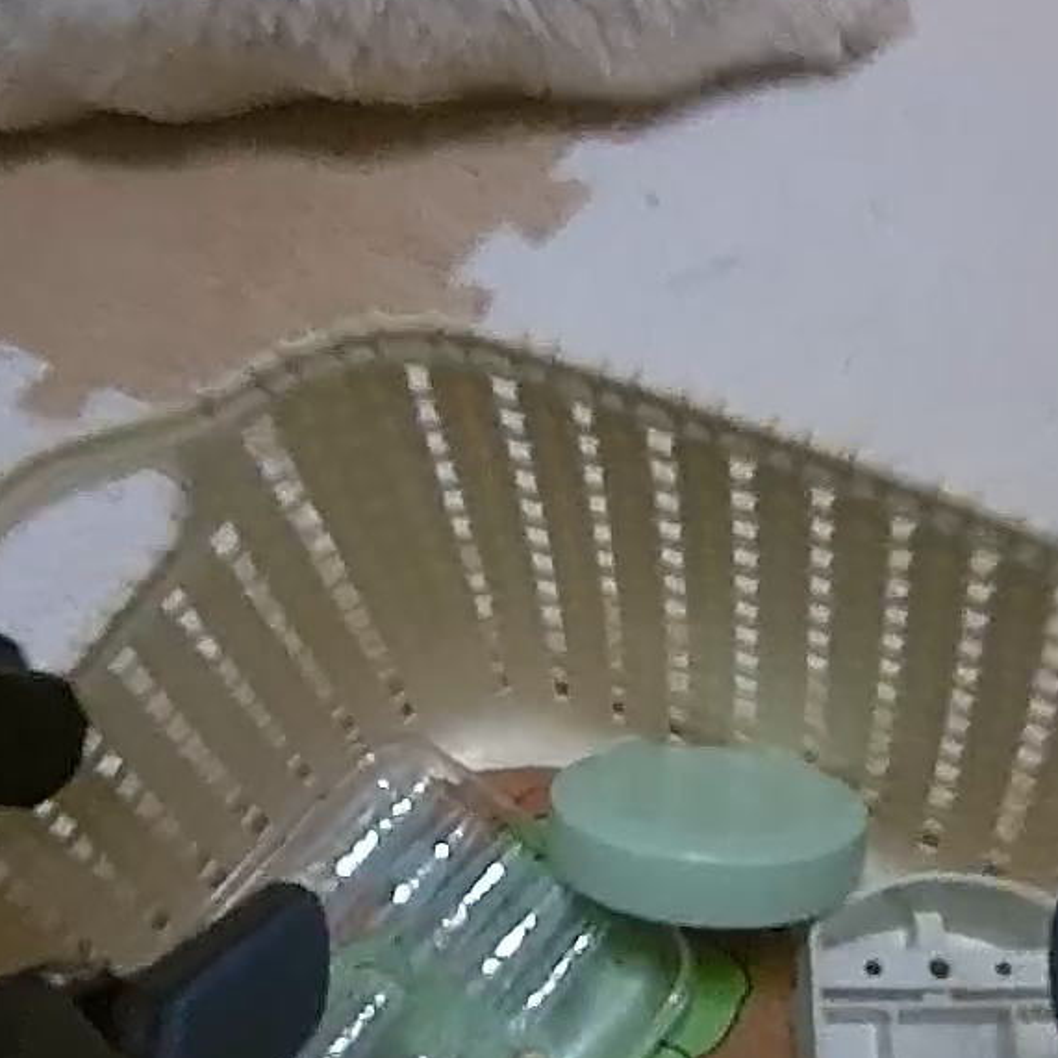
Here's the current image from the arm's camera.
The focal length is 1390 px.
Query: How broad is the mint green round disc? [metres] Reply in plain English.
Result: The physical width of the mint green round disc comes out to 0.048 meters.
